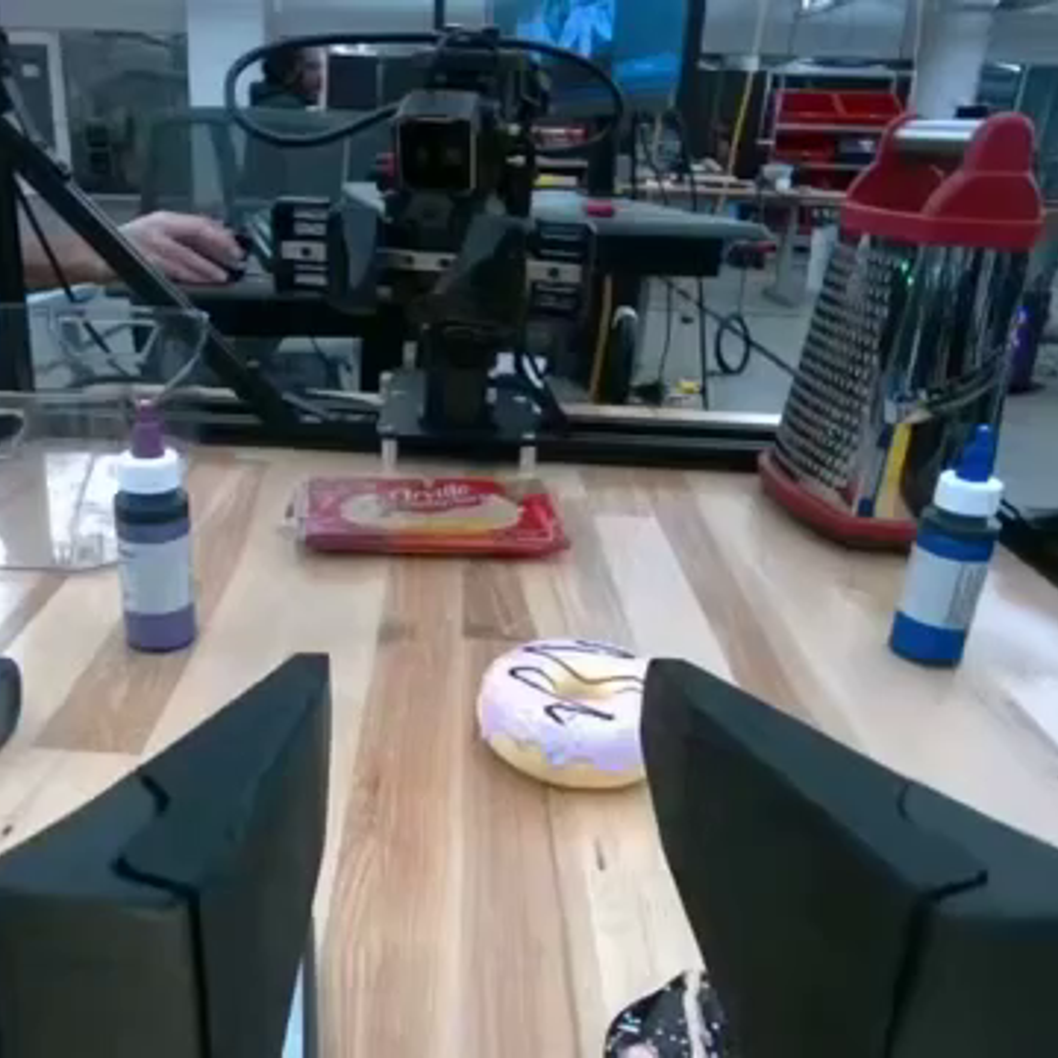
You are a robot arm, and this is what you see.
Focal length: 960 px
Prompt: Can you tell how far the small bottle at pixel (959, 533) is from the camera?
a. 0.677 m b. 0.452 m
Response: b

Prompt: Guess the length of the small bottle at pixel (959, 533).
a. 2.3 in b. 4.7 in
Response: b

